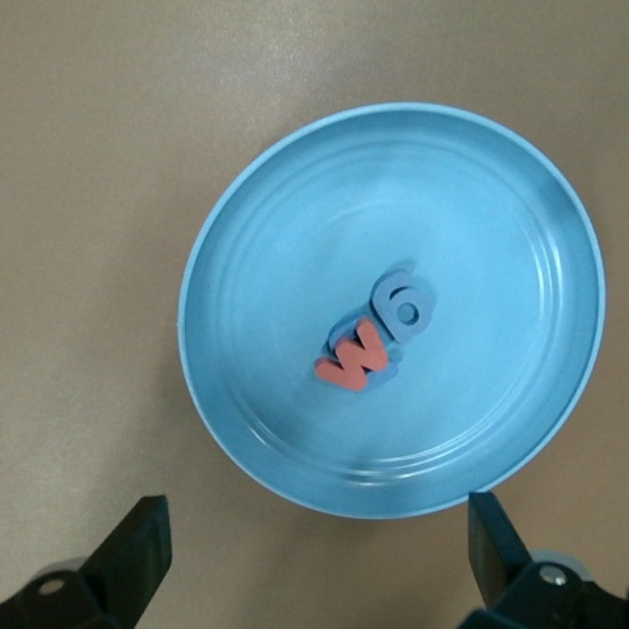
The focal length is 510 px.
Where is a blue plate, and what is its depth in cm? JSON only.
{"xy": [495, 249], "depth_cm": 24.6}
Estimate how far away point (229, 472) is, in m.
0.266
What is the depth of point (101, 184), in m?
0.218
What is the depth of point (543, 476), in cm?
29.5
